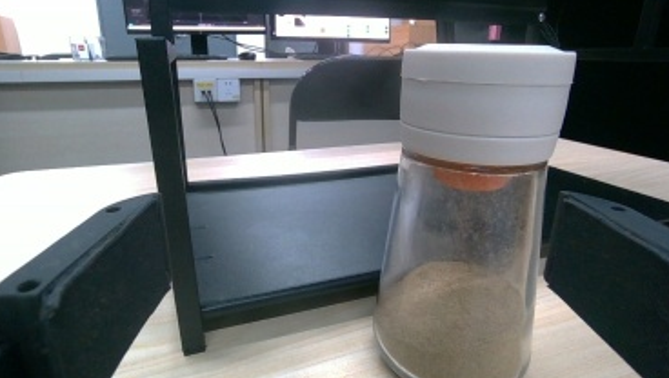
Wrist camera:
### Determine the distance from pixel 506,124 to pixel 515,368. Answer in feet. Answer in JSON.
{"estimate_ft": 0.4}

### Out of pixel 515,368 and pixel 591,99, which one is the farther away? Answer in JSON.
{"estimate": "pixel 591,99"}

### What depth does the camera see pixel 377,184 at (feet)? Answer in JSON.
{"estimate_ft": 1.5}

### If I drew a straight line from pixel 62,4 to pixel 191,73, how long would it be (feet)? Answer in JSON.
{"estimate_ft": 7.5}

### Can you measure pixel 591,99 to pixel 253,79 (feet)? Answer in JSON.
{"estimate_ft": 4.0}

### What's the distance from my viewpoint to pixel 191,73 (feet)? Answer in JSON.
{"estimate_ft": 4.7}

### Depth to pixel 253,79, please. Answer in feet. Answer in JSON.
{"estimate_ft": 5.0}

